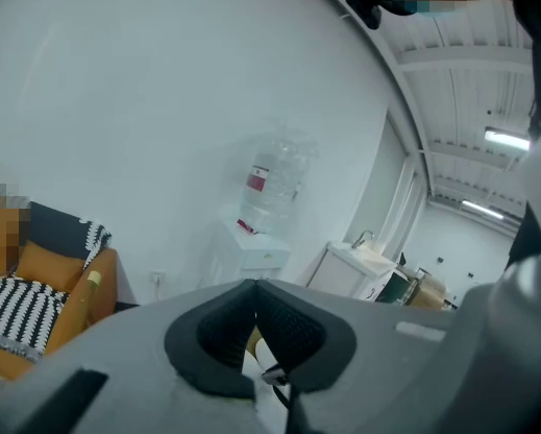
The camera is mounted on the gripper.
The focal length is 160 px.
farther object (pixel <280, 61> | pixel <320, 246>) - Pixel <320, 246>.
pixel <287, 232> distance from viewpoint - 113.4 cm.
sensor-to-pixel <232, 192> distance - 82.8 cm.
larger camera distance pixel <275, 237> or pixel <379, 244> - Pixel <379, 244>.
